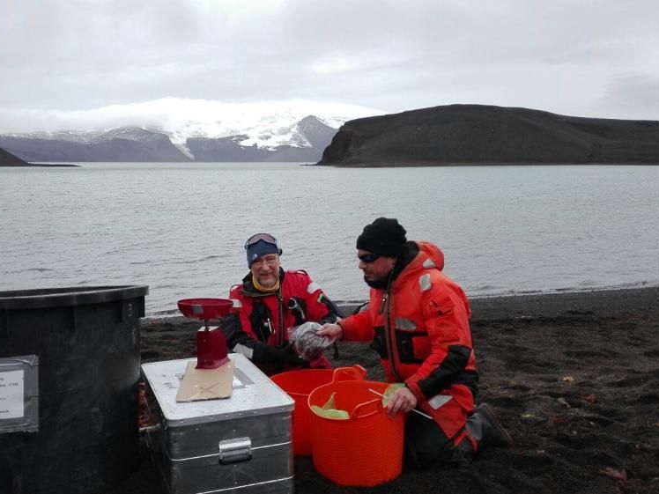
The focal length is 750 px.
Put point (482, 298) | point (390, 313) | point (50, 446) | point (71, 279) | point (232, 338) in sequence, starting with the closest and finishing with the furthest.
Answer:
point (50, 446), point (390, 313), point (232, 338), point (482, 298), point (71, 279)

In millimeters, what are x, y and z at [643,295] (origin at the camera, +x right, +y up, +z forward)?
(5501, -851, 13506)

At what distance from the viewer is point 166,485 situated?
12.3ft

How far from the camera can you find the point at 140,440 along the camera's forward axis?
4.63 m

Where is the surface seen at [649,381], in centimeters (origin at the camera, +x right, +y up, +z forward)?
(260, -110, 627)

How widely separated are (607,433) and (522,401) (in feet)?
2.97

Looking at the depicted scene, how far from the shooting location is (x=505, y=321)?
10.2 metres

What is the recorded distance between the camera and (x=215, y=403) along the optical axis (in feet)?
12.3

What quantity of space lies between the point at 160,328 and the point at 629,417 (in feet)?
20.5

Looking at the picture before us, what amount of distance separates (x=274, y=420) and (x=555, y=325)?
275 inches

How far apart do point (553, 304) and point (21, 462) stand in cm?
1016

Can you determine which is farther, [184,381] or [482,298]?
[482,298]

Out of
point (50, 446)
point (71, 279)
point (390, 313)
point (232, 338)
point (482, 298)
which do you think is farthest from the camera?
point (71, 279)

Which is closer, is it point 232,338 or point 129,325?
point 129,325

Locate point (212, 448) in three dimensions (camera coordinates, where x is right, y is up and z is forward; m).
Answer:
(-0.57, -0.98, 3.63)

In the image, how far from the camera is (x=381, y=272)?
4.35 metres

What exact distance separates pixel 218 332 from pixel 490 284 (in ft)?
39.6

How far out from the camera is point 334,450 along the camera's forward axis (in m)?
4.07

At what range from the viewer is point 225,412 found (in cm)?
362

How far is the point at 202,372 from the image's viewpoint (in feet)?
13.4

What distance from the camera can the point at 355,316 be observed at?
479 centimetres

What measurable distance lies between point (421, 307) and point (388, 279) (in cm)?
27

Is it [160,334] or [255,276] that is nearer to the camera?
[255,276]
